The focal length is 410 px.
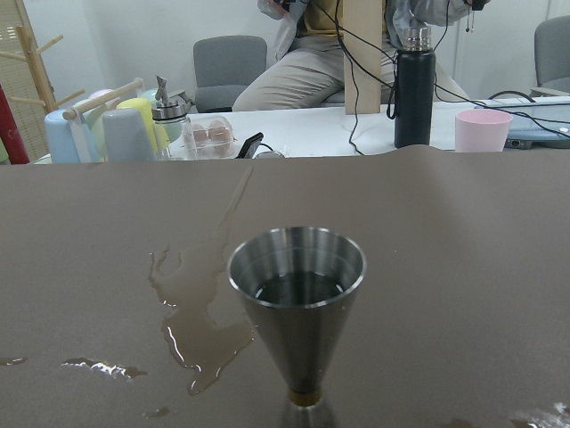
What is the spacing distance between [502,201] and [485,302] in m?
0.16

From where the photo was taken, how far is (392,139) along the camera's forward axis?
2.997 feet

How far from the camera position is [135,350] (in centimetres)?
27.1

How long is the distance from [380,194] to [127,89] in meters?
0.55

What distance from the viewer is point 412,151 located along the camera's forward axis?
20.76 inches

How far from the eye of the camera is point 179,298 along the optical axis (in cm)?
31.5

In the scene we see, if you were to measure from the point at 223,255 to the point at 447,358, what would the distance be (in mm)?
198

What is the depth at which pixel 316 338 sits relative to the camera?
137 millimetres

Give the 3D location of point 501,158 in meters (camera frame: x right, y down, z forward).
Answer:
(0.261, -0.070, 0.499)

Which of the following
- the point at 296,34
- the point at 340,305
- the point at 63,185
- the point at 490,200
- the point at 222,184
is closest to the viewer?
the point at 340,305

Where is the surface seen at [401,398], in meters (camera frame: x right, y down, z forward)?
(0.063, 0.098, 0.224)

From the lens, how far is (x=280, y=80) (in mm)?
1341

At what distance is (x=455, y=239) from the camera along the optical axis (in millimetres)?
354

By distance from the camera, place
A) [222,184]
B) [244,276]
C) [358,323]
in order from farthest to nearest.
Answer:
[222,184], [358,323], [244,276]

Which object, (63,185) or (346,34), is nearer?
(63,185)

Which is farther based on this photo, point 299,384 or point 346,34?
point 346,34

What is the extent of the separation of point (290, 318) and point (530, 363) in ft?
0.60

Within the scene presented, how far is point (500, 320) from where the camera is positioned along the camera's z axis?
26.7 cm

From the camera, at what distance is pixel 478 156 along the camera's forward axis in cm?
51.0

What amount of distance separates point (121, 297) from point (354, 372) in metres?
0.19

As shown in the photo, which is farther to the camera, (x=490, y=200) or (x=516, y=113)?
(x=516, y=113)

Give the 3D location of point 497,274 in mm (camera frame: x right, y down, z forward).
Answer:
(158, 43, 309)

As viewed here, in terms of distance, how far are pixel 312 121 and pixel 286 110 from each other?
160mm
